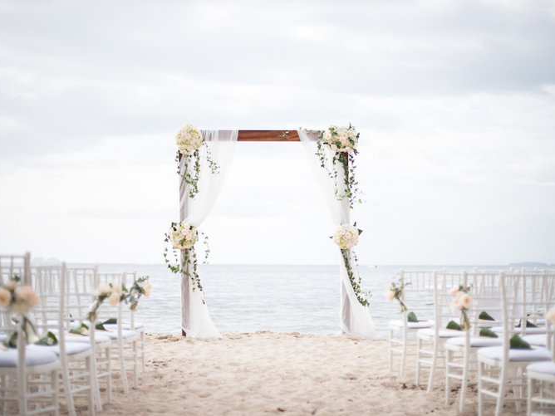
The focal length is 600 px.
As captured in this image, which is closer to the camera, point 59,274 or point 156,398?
point 59,274

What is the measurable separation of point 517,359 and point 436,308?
3.55 ft

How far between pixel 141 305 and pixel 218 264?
34502 millimetres

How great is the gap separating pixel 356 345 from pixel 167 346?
7.80 ft

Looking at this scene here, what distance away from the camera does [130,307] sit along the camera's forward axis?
16.8 feet

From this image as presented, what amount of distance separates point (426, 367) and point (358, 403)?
1.65 meters

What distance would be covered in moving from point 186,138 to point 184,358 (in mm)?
2928

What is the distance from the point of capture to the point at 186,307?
8339 millimetres

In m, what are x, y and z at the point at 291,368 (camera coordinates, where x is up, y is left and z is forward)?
(-1.64, -0.14, 6.19)

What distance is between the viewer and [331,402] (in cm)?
478

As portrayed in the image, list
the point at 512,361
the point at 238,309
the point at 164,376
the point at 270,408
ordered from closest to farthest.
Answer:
the point at 512,361 → the point at 270,408 → the point at 164,376 → the point at 238,309

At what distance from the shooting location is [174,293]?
20713mm

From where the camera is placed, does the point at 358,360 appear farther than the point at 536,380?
Yes

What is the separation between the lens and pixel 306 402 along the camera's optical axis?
4781 millimetres

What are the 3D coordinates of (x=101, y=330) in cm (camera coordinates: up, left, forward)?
(-104, 150, 514)

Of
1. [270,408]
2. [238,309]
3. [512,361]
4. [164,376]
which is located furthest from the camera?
[238,309]

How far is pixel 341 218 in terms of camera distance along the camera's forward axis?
8.30 m

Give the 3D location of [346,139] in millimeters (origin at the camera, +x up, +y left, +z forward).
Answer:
(932, -926, 8146)

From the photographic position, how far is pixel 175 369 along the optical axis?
6.09 metres

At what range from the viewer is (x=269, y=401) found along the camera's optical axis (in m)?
4.79

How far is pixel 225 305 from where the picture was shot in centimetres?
1804

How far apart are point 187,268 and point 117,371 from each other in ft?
7.69

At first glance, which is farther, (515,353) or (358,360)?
(358,360)
